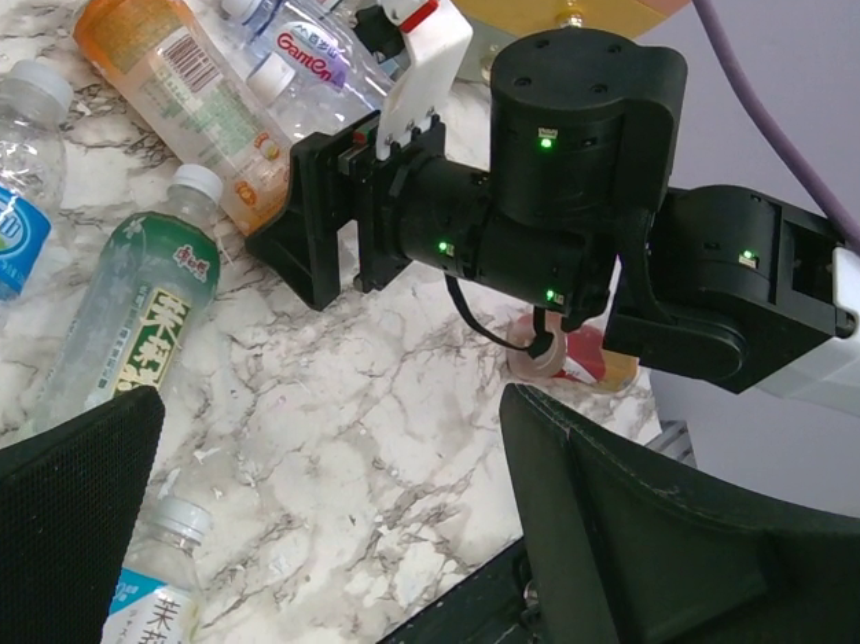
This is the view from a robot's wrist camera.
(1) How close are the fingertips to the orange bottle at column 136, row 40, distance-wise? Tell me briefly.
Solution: About 27.4 centimetres.
